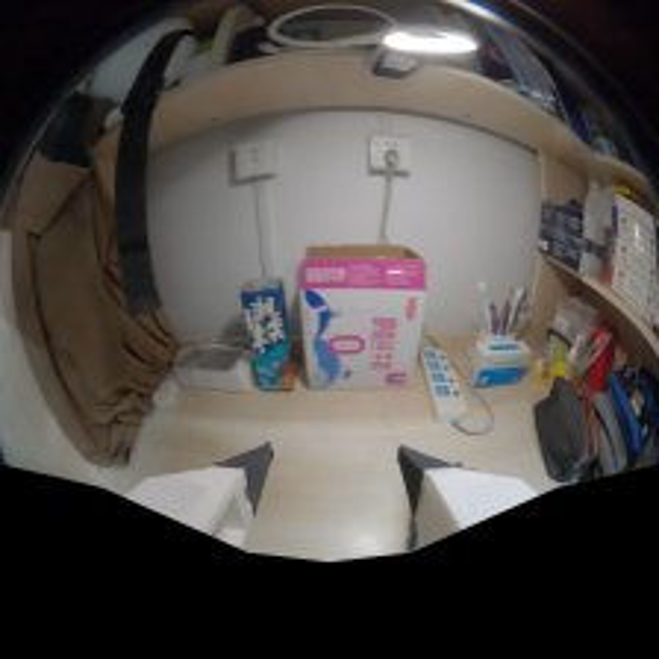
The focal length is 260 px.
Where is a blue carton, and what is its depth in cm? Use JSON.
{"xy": [263, 304], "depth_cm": 44.1}
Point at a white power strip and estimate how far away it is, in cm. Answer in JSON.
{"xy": [448, 398], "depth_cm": 45.6}
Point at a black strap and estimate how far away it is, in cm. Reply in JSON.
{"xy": [139, 289], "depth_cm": 26.0}
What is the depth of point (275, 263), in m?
0.60
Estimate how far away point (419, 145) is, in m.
0.45
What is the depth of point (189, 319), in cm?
67.8
